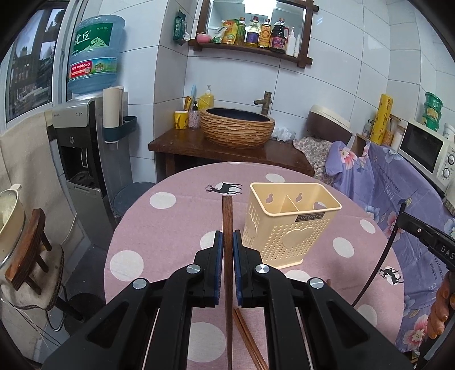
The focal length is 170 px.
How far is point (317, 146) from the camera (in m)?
0.88
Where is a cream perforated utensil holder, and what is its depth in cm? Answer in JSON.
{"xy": [286, 217], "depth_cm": 21.0}
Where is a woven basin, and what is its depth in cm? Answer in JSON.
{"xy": [225, 126], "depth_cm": 70.9}
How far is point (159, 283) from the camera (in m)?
0.07
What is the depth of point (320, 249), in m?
0.35
